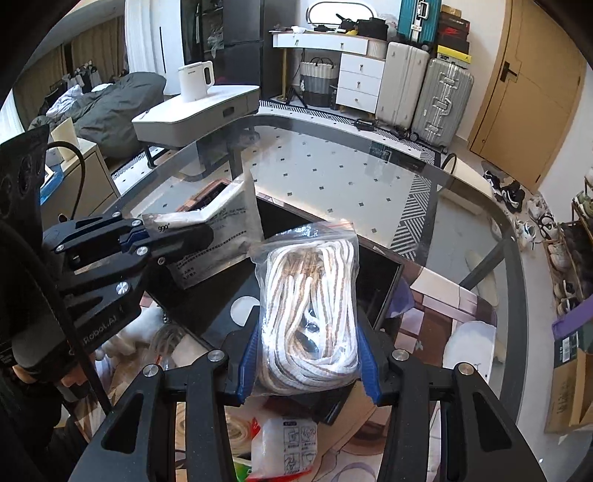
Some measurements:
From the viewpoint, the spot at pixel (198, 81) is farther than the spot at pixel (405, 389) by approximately 0.77 metres.
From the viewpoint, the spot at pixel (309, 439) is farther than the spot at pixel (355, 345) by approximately 0.03 metres.
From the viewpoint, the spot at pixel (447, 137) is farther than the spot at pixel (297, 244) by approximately 1.14 metres.
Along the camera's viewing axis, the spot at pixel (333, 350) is 0.10 metres out.
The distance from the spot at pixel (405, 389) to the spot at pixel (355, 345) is 0.04 metres.
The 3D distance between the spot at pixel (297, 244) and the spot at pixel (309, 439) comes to 0.14 metres.
